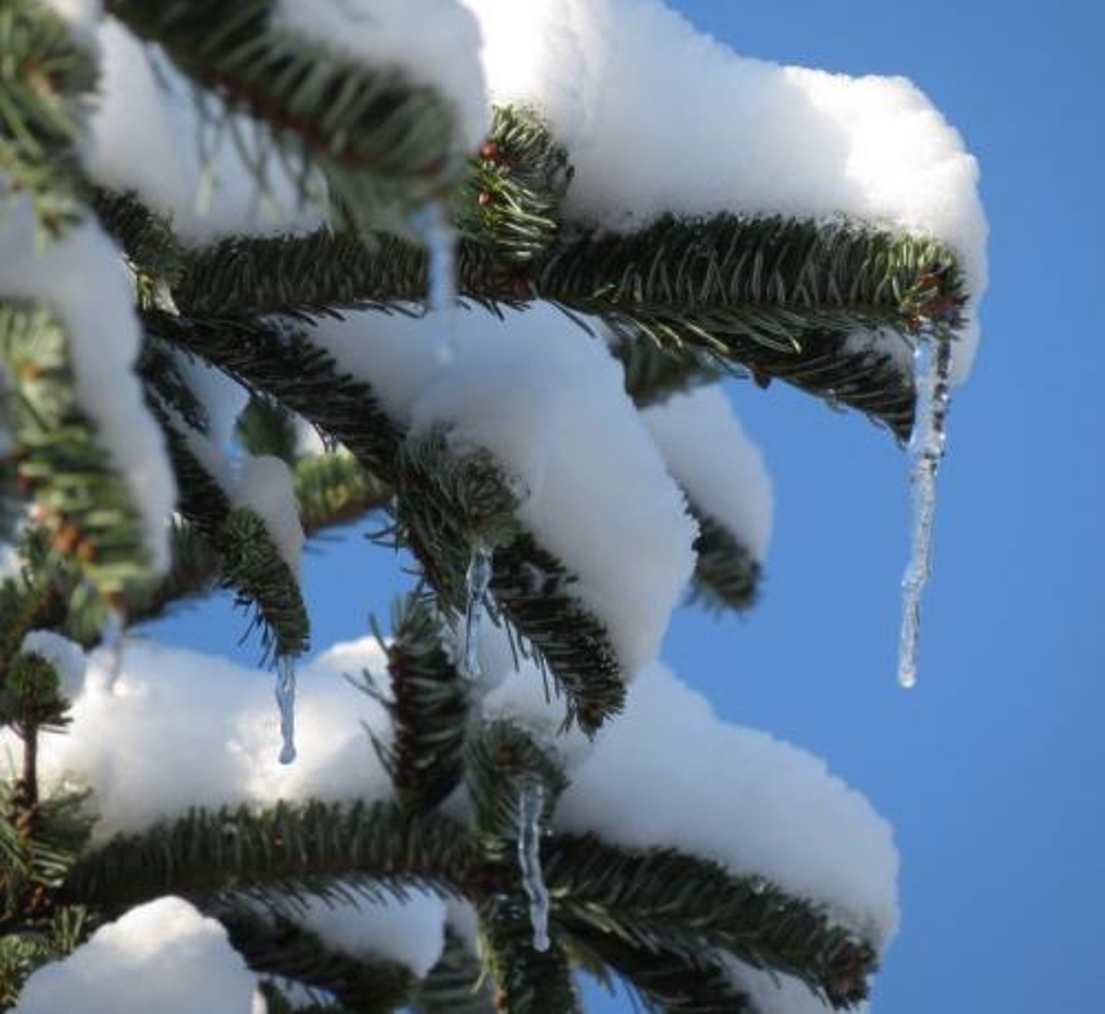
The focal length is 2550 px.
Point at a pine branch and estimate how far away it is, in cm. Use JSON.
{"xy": [425, 498], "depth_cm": 90.8}
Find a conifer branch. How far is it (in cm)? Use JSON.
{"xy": [277, 856], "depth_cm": 101.5}
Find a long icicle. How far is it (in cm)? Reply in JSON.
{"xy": [924, 489], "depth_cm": 91.0}
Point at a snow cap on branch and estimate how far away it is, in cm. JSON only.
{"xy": [544, 447], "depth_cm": 91.9}
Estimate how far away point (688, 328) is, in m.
0.892
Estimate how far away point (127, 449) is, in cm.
62.9
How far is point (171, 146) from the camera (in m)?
0.879
